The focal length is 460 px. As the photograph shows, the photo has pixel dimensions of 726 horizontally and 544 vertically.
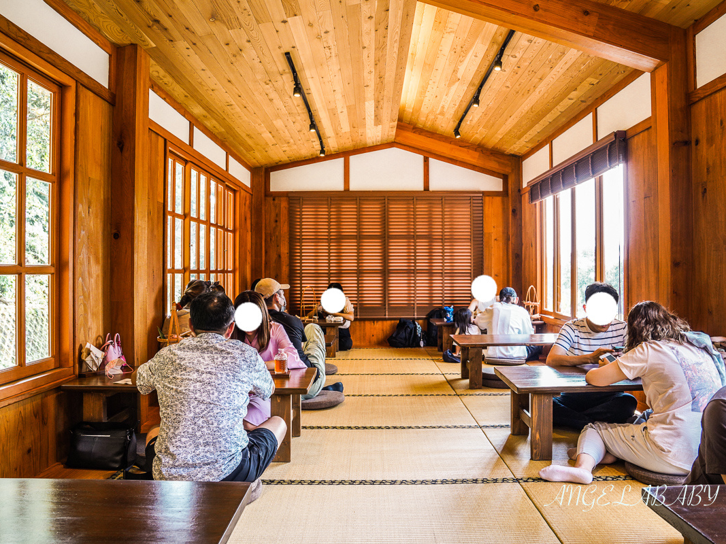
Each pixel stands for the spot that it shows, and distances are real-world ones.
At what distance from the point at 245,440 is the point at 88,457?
137 cm

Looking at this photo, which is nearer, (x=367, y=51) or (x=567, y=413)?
(x=567, y=413)

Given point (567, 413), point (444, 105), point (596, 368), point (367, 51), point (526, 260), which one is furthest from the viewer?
point (526, 260)

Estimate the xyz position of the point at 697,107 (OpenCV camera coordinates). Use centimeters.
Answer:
(243, -120, 329)

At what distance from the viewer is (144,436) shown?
3.28 m

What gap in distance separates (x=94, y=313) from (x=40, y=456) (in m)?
0.92

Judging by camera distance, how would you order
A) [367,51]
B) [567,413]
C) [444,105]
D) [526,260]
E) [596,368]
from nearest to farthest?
[596,368], [567,413], [367,51], [444,105], [526,260]

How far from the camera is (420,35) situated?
4461 mm

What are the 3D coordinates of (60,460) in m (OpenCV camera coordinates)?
(-1.83, 1.14, 2.86)

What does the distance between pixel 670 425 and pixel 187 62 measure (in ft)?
13.7

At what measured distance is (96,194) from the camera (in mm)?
3205

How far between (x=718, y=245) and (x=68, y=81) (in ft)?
14.3

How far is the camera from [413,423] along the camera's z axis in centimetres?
341

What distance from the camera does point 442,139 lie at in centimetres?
728

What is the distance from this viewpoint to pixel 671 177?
3346mm

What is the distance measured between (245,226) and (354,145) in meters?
2.10

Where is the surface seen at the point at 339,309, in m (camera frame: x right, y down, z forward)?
(-0.36, 0.57, 7.04)

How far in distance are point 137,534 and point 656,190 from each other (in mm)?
4093

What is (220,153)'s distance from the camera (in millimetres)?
5850

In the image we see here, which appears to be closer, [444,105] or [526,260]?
[444,105]

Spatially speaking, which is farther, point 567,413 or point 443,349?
point 443,349

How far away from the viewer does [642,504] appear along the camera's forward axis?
2.19 m

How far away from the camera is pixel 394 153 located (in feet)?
24.7
